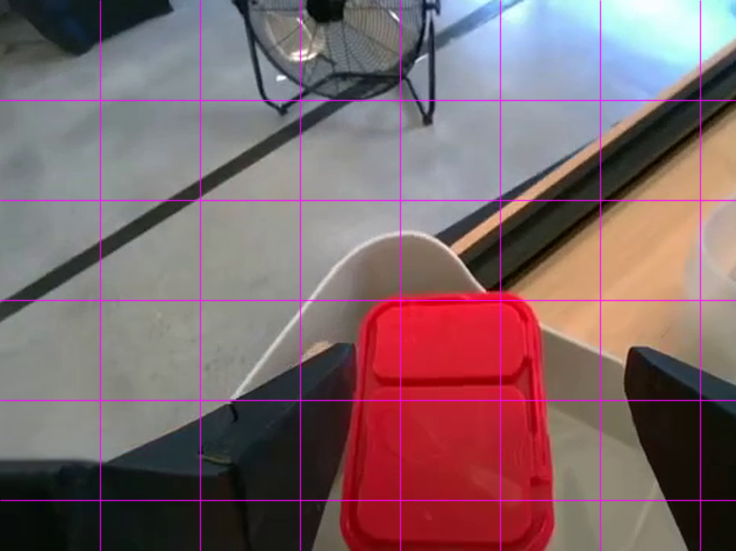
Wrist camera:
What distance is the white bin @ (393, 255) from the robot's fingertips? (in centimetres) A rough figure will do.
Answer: 5
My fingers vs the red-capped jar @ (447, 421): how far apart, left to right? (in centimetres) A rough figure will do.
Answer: left 1
